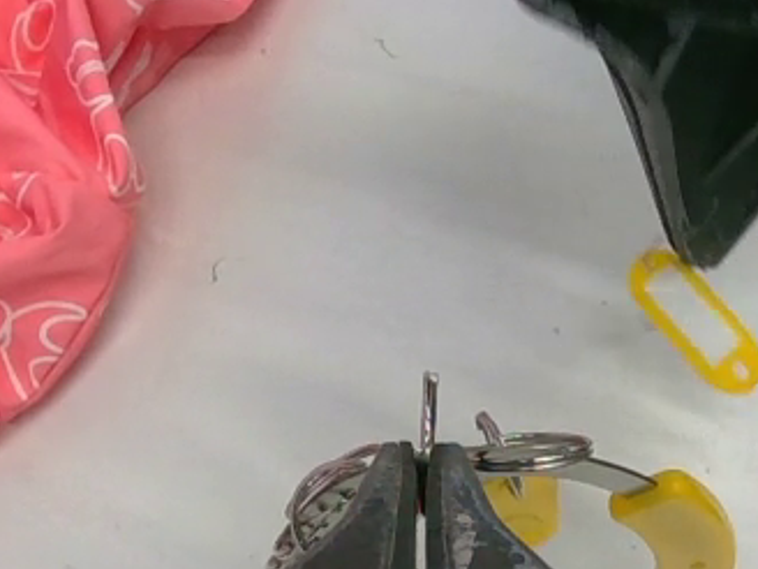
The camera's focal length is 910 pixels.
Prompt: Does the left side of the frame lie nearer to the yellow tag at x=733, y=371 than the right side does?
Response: no

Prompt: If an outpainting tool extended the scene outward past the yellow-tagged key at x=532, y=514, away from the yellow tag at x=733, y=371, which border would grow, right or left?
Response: left

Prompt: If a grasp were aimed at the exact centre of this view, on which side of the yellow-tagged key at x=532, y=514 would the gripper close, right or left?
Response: left

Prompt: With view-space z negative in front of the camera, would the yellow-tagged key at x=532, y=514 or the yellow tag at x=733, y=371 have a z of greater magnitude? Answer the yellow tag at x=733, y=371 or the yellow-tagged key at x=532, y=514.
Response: the yellow tag

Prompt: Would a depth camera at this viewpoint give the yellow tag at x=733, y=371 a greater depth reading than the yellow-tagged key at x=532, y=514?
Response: yes

